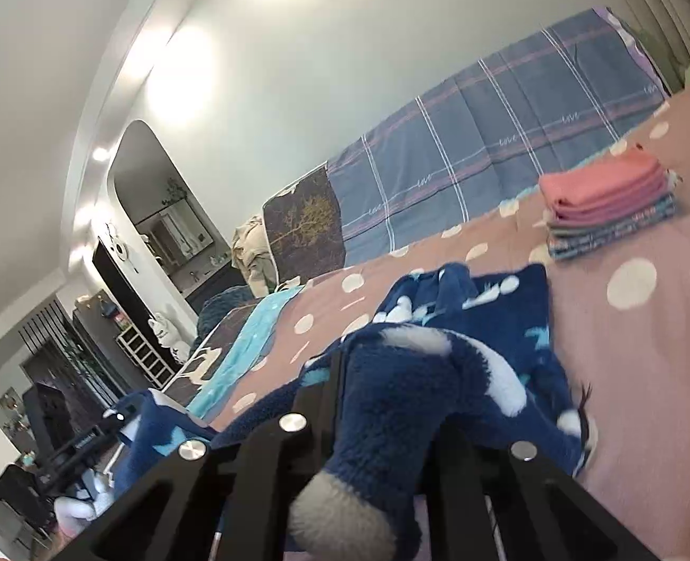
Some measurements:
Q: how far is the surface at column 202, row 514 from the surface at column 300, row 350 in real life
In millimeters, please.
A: 788
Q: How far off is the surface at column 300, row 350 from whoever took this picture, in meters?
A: 0.827
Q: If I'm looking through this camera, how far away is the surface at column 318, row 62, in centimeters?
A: 130.8
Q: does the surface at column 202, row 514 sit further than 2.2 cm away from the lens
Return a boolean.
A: True
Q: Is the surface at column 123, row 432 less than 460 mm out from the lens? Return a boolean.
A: True
